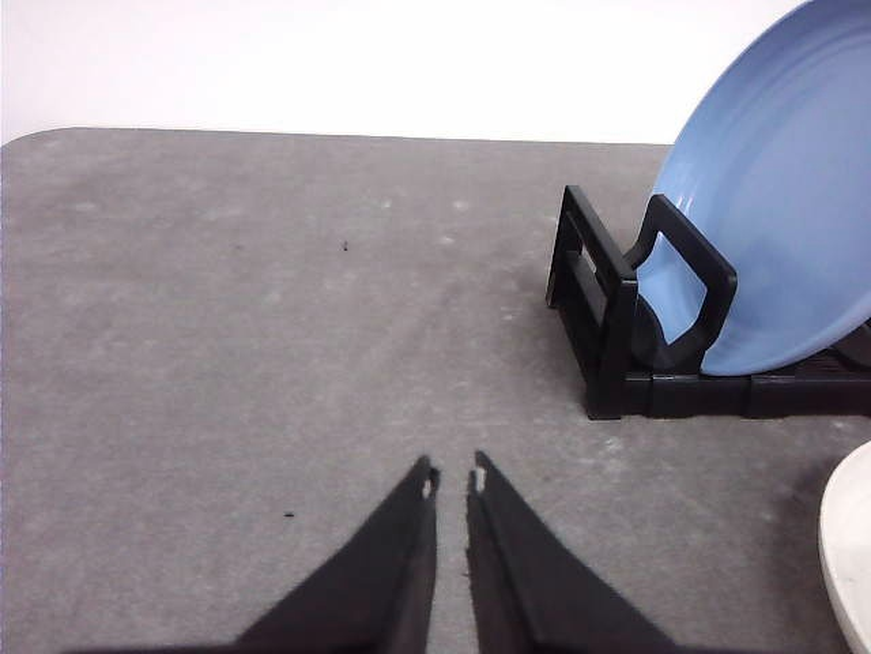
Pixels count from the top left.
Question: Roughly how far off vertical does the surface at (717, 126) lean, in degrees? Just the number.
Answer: 16

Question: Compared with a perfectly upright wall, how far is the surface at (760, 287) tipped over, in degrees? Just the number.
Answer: 23

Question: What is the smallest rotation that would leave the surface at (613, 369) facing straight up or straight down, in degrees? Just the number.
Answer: 89

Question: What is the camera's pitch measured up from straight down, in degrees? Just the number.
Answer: 57

